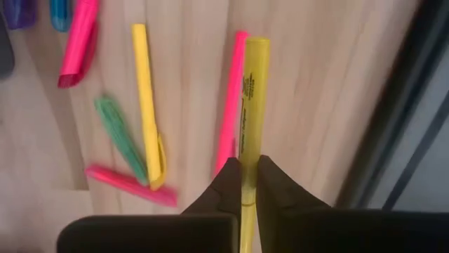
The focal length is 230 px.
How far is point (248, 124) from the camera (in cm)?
9.3
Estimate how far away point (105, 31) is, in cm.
15.8
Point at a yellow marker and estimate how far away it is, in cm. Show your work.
Location: (156, 166)
Edges: (140, 24), (158, 186)
Span in pixels = √((158 - 140)² + (186 - 24)²) = 163 px
Real span ≈ 13.5 cm
Distance from the camera = focal length × real span / span in pixels = 230 × 13.5 / 163 = 19.0 cm
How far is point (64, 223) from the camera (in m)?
0.235
